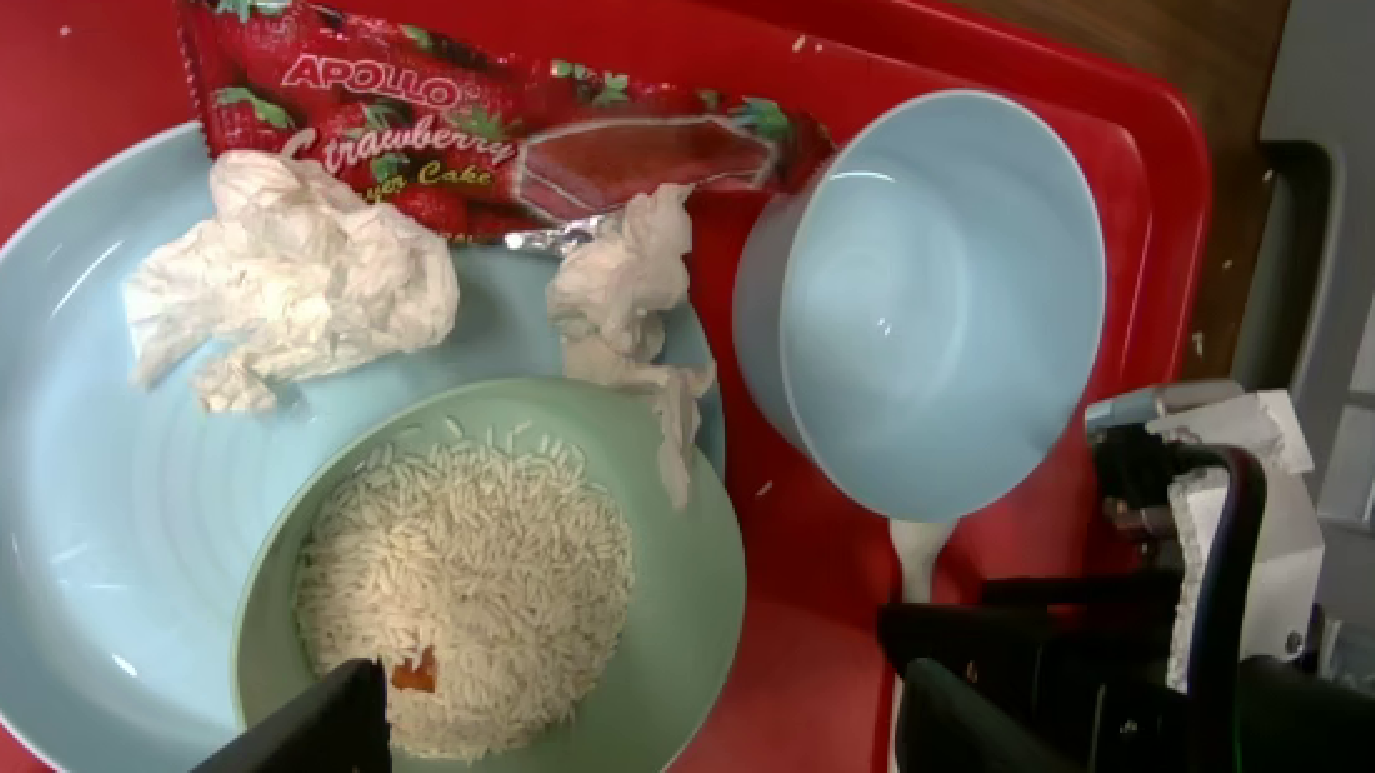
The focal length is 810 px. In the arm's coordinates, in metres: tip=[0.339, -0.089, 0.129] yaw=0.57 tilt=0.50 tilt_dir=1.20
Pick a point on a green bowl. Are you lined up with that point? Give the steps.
Green bowl: pixel (686, 689)
Going straight down, the gripper lands at: (446, 465)
Offset right in the image ≈ 0.057 m
Offset up in the image ≈ -0.060 m
Image right, in the arm's axes = (cos(yaw), sin(yaw)) = (cos(0.57), sin(0.57)) = (0.842, 0.540)
Image up, in the arm's axes = (-sin(yaw), cos(yaw)) = (-0.540, 0.842)
Move = offset right · image right + offset up · image up = 0.057 · (0.842, 0.540) + (-0.060) · (-0.540, 0.842) = (0.080, -0.020) m
New position = tip + move = (0.339, -0.089) + (0.080, -0.020) = (0.419, -0.109) m
Length of the move = √(0.080² + (-0.020)²) = 0.082 m
Lined up (within 0.02 m)? 0.082 ≥ 0.02, so no
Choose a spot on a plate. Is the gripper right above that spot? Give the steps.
Plate: pixel (73, 586)
Going straight down, the gripper lands at: (446, 465)
Offset right in the image ≈ -0.086 m
Offset up in the image ≈ -0.023 m
Image right, in the arm's axes = (cos(yaw), sin(yaw)) = (cos(0.57), sin(0.57)) = (0.842, 0.540)
Image up, in the arm's axes = (-sin(yaw), cos(yaw)) = (-0.540, 0.842)
Move = offset right · image right + offset up · image up = -0.086 · (0.842, 0.540) + (-0.023) · (-0.540, 0.842) = (-0.060, -0.066) m
New position = tip + move = (0.339, -0.089) + (-0.060, -0.066) = (0.279, -0.155) m
Length of the move = √((-0.060)² + (-0.066)²) = 0.089 m
Lined up (within 0.02 m)? 0.089 ≥ 0.02, so no
